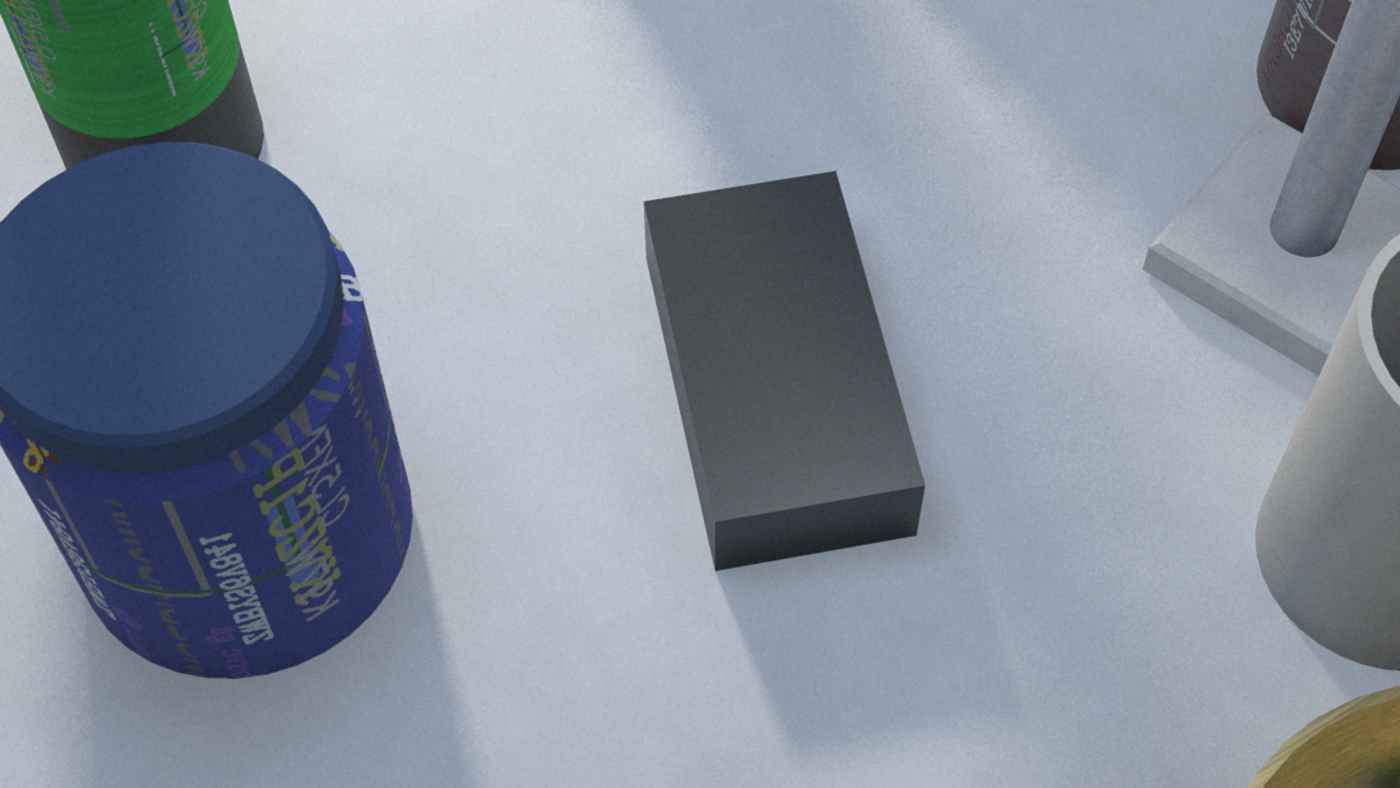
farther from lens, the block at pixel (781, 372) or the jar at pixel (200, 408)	block
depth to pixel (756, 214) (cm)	60.0
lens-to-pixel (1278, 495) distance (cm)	55.4
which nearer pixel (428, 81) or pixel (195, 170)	pixel (195, 170)
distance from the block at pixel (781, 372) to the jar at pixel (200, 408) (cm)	17.2
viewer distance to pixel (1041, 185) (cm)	64.0
